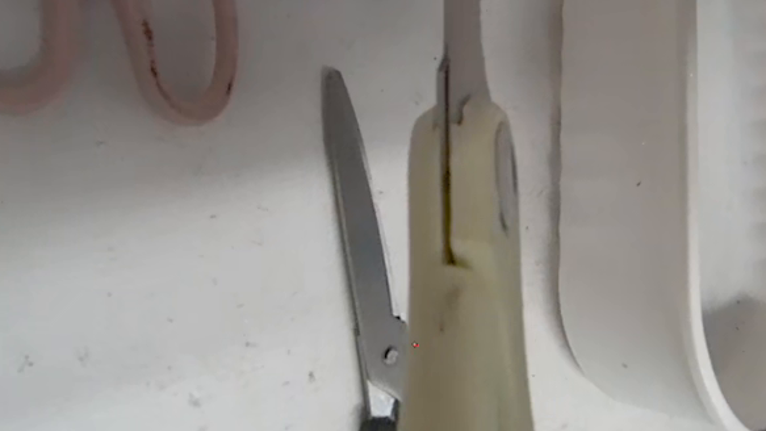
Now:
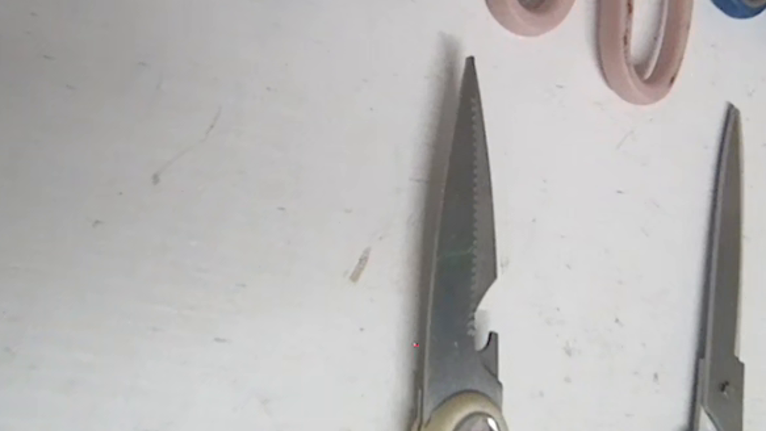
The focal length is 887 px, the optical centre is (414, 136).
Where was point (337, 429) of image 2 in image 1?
out of view
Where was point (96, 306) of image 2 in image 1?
out of view
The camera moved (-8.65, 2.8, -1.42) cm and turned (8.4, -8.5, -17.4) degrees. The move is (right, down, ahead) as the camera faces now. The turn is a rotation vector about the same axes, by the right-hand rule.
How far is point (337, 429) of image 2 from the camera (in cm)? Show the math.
In image 1: out of view, so can't triangulate
Depth by eye: about 19.9 cm
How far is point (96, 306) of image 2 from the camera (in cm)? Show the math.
In image 1: out of view, so can't triangulate
Depth by eye: about 17.0 cm
